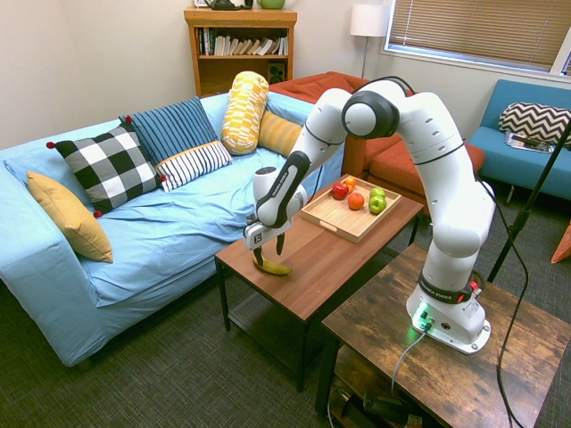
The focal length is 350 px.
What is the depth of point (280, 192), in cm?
95.2
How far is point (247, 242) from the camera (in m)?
1.136
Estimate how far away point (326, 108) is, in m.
0.842
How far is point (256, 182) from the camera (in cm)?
107.8
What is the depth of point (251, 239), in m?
1.128
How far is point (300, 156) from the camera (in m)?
0.895
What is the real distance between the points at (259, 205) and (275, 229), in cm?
20.9
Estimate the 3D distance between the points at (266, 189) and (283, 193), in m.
0.138
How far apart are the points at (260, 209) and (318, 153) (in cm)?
23.6
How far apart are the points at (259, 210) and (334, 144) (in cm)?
28.2
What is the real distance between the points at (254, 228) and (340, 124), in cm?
44.6
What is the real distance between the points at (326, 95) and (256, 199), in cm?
39.9
